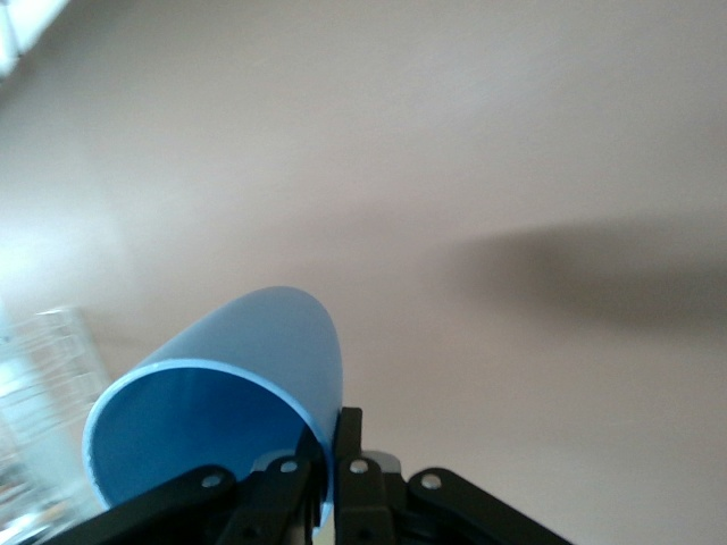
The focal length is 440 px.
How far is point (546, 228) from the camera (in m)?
0.295
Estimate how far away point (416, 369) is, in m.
0.407
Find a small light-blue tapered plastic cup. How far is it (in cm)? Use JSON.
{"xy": [228, 396], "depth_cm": 20.5}
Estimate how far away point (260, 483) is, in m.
0.111
